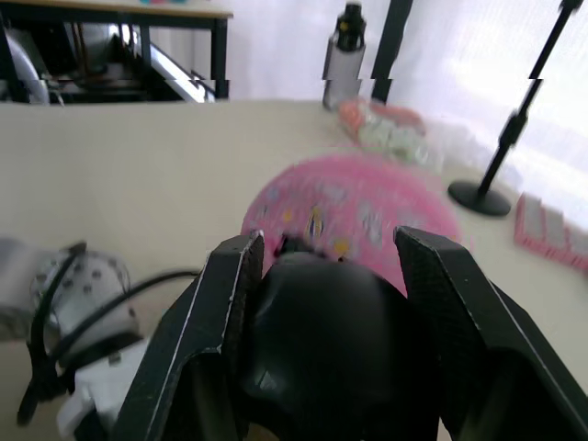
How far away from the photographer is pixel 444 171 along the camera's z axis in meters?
0.647

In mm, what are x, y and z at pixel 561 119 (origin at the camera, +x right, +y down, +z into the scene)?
(508, -187, 676)

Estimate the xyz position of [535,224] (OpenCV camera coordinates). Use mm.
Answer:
(361, 11, 535)

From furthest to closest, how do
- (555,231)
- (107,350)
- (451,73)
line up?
1. (451,73)
2. (555,231)
3. (107,350)

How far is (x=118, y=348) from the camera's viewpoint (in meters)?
0.212

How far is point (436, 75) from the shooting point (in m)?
0.875

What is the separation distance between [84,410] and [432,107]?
930 mm

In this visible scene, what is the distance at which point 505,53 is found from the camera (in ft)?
2.434

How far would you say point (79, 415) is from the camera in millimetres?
178

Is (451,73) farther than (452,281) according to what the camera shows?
Yes

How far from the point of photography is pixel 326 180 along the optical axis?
0.239 m

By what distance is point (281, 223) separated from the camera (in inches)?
9.46

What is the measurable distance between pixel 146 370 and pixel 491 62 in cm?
91.4

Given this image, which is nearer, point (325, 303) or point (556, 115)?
point (325, 303)

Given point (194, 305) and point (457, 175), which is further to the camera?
point (457, 175)

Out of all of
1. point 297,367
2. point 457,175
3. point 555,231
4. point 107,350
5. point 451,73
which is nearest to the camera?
point 297,367

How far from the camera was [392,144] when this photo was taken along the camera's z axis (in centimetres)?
63.2

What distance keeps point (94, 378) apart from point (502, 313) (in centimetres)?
20.2

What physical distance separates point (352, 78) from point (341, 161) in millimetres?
621

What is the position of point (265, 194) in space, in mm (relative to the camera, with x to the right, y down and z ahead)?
(-23, -17, 265)

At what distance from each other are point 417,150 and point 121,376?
0.560 metres

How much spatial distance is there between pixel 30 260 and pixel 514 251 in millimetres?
546

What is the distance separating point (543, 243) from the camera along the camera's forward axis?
49.7cm
